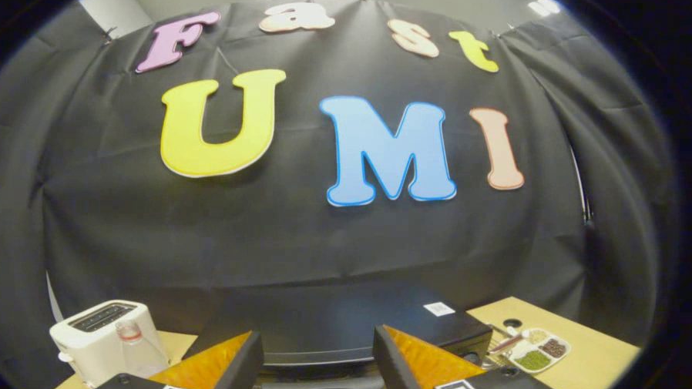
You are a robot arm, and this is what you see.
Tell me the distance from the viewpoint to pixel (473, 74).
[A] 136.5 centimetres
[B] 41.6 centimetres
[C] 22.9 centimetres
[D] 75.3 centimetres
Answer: D
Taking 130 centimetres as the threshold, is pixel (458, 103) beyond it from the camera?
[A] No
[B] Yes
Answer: A
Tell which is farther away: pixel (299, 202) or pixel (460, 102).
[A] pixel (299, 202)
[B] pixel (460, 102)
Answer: B
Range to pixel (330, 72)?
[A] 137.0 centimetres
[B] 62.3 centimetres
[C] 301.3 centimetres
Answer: B
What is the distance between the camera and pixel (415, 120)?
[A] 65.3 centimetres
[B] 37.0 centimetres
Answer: A
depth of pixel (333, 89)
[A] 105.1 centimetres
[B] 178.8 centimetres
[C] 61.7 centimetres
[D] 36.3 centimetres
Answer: C
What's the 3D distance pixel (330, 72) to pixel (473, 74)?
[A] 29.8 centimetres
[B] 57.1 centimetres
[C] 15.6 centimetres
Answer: B
